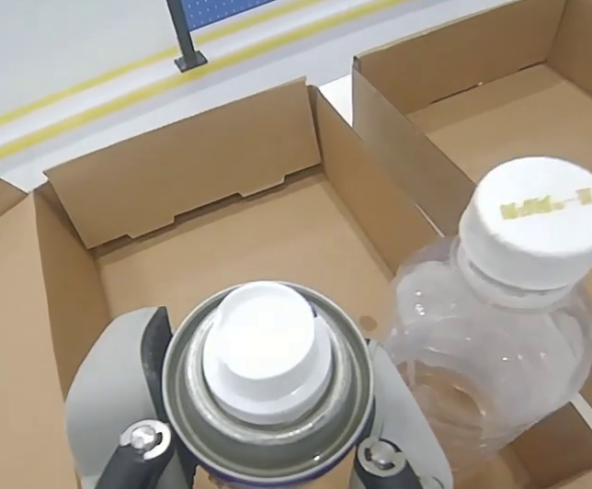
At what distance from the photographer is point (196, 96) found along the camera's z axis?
6.794ft

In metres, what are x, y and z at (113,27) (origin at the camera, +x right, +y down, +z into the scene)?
(-0.806, -0.951, 2.103)

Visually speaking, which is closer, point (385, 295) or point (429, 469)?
point (429, 469)

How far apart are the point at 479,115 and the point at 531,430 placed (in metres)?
0.292

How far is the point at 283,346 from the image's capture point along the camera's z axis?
0.297 ft

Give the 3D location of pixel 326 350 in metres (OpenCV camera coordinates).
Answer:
(0.007, 0.024, 0.100)

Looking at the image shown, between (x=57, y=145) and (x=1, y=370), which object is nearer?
(x=1, y=370)

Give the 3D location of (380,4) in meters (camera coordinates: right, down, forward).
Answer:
(0.401, -1.143, 2.417)

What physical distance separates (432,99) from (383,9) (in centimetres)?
219.6

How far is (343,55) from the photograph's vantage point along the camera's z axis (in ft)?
7.001

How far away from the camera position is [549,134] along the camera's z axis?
1.303 feet

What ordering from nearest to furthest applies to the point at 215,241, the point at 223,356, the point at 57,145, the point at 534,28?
the point at 223,356 < the point at 215,241 < the point at 534,28 < the point at 57,145

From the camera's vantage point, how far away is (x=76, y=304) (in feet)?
0.911

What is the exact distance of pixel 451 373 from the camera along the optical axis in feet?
0.414

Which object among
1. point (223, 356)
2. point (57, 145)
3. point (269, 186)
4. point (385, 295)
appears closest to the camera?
point (223, 356)

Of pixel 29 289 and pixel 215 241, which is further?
pixel 215 241

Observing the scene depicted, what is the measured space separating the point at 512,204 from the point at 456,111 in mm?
354

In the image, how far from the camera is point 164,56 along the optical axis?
90.26 inches

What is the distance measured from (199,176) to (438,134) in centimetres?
20.7

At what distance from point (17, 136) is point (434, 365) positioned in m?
2.366

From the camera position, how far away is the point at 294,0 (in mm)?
2426

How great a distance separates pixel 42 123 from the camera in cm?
207.3

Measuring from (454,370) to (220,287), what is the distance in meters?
0.221
